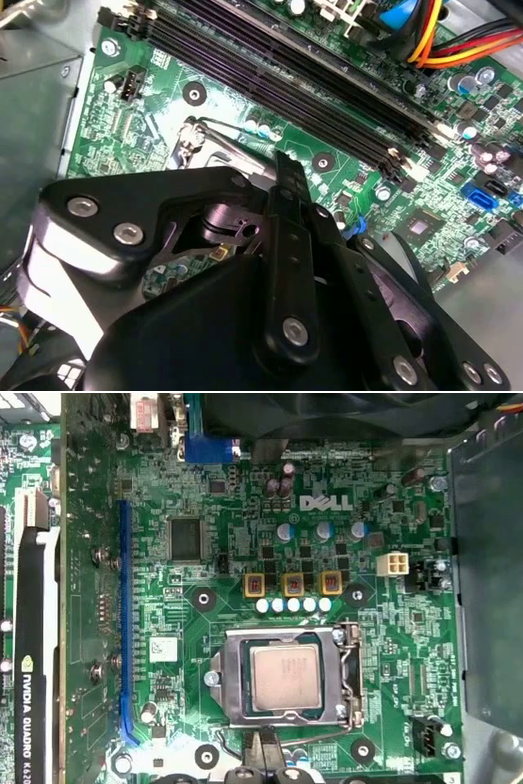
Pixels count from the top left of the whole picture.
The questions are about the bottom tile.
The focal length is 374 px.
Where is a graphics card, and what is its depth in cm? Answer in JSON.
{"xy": [34, 677], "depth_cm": 10.6}
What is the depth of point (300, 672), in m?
0.174
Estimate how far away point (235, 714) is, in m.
0.174
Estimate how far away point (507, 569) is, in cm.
16.2
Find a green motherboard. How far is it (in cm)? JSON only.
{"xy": [210, 488], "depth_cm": 18.3}
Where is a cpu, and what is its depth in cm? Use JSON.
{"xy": [285, 675], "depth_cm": 17.4}
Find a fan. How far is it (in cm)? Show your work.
Position in the image: (341, 395)
Endpoints: (202, 399), (510, 399)
Apparent size = 510 - 202 = 308 px
True size: about 9.4 cm
Distance = focal length * true size / apparent size = 374 * 9.4 / 308 = 11.4 cm
